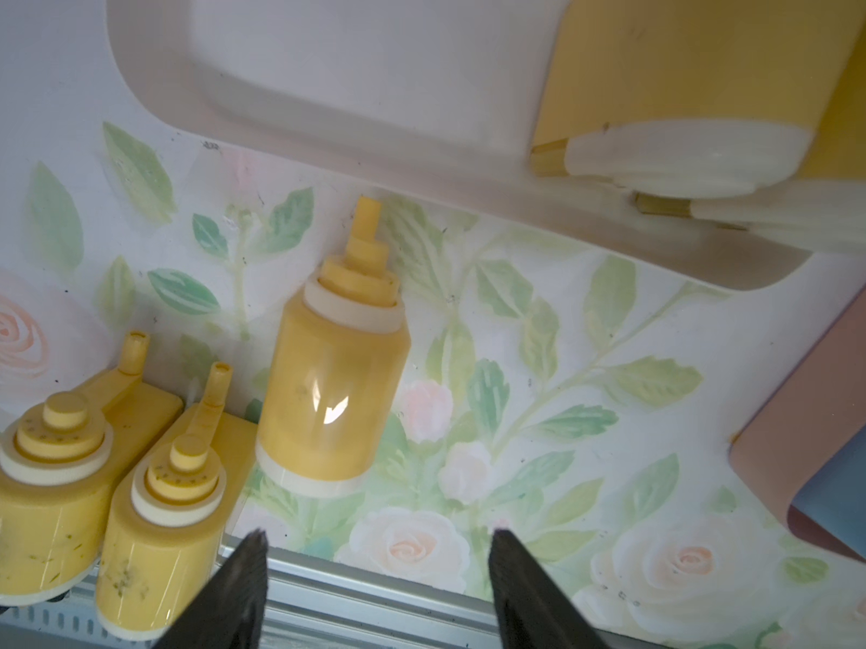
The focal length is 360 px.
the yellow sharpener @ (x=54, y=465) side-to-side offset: 12.7 centimetres left
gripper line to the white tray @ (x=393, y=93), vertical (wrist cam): 10.6 centimetres up
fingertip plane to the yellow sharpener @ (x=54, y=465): 4.2 centimetres
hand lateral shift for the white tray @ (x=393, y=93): 0.5 centimetres right
